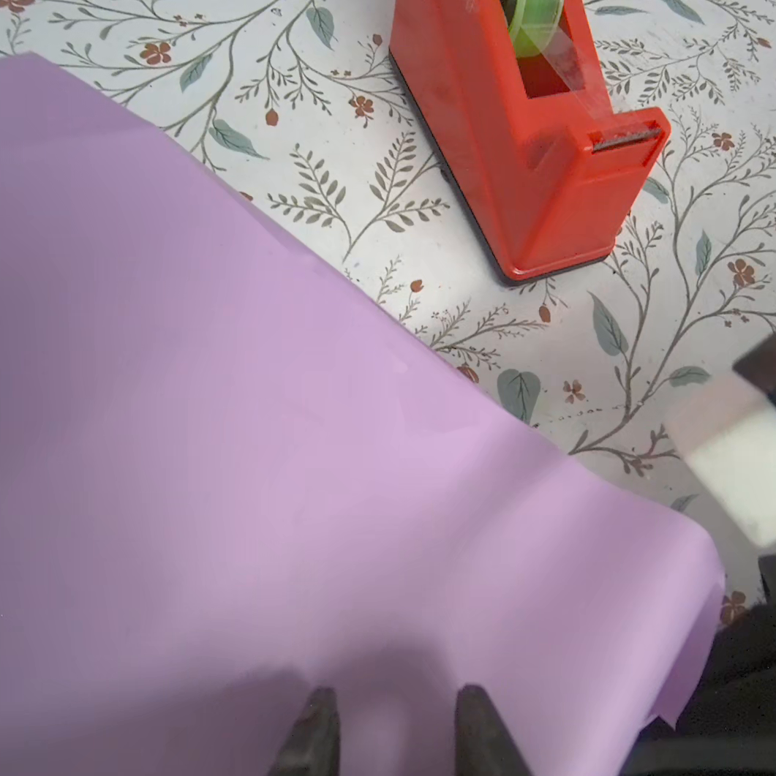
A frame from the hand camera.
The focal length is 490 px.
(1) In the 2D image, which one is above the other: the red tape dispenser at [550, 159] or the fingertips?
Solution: the red tape dispenser at [550, 159]
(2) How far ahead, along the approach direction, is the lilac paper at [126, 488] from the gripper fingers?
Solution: 2.5 centimeters
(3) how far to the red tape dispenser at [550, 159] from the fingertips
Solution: 18.4 centimeters
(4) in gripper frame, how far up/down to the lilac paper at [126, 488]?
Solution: up: 3.2 centimeters
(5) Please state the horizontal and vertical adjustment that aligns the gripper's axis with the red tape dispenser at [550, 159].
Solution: right: 5.3 centimeters, then up: 9.1 centimeters
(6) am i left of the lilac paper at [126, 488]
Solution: no
